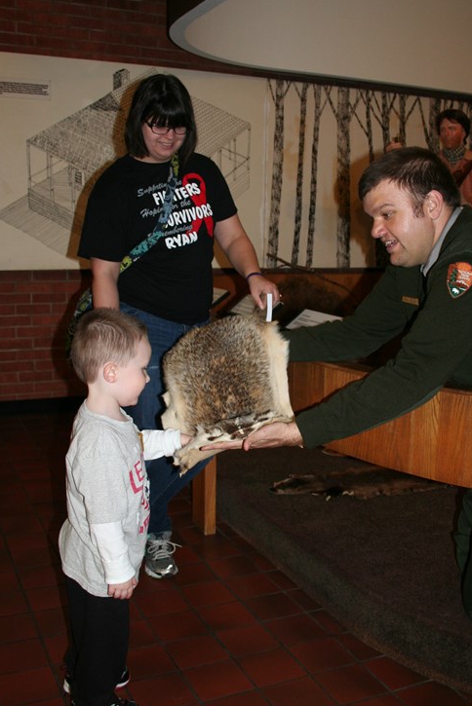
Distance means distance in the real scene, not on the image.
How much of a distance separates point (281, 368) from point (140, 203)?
0.86 meters

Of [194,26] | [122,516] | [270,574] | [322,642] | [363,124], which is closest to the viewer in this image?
[122,516]

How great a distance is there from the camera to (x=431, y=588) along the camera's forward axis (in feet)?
8.26

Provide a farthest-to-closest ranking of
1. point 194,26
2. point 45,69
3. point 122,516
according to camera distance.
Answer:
1. point 45,69
2. point 194,26
3. point 122,516

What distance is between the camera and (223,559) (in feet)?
10.2

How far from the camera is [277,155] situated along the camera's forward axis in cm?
593

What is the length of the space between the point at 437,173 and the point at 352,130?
4.36m

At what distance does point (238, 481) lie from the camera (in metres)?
3.53

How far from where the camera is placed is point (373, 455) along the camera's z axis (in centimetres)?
215

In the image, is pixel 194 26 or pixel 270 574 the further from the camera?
pixel 194 26

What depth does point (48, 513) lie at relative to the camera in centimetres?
359

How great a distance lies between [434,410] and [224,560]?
1448mm

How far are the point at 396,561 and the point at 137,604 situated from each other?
38.4 inches

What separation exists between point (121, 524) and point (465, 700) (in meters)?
1.19

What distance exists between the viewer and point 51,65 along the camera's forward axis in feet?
17.1

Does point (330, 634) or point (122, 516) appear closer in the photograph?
point (122, 516)

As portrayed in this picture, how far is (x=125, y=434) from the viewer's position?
1.91 meters

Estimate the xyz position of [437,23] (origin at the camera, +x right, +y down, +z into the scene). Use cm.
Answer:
(149, -244, 537)

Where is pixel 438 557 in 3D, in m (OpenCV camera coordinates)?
(0.77, 0.78, 2.77)

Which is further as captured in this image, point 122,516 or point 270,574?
point 270,574

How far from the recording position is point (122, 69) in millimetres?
5404

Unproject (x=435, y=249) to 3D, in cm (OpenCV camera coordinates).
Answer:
(57, -30, 210)

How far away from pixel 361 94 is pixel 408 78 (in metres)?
0.92
